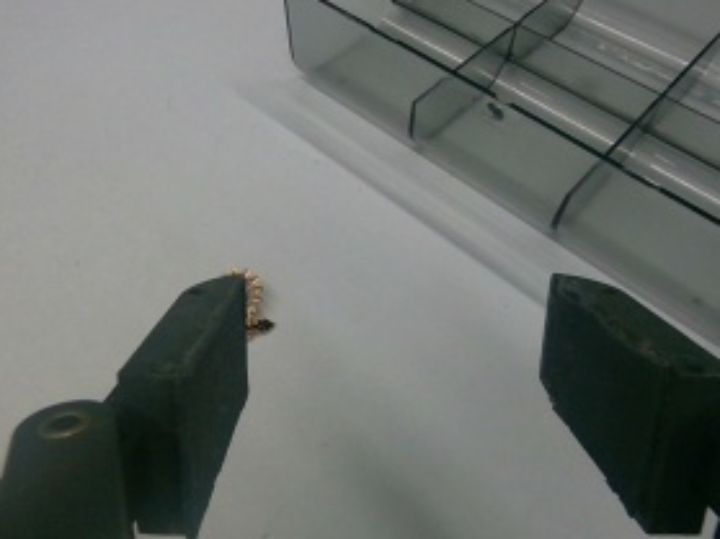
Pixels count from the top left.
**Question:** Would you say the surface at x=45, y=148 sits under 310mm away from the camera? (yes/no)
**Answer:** yes

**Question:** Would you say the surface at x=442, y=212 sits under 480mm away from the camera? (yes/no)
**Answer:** yes

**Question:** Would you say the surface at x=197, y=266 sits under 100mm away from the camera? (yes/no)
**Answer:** no

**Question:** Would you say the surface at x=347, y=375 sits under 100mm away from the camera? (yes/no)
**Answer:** no

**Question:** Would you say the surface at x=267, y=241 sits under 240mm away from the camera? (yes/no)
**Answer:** yes

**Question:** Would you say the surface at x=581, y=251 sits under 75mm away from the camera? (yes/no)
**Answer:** no

